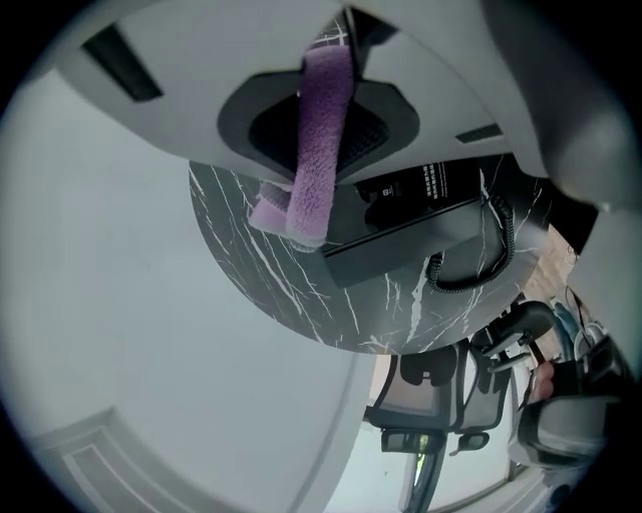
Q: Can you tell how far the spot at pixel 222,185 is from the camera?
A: 270 mm.
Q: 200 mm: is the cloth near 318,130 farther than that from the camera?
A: Nope.
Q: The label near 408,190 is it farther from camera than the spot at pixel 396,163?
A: Yep.
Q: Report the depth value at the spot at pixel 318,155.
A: 80 mm.
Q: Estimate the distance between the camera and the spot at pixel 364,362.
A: 705 mm.
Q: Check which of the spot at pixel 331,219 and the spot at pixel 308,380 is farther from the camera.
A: The spot at pixel 308,380.
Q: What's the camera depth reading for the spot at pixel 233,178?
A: 251 mm.
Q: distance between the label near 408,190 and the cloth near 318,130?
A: 94 mm.
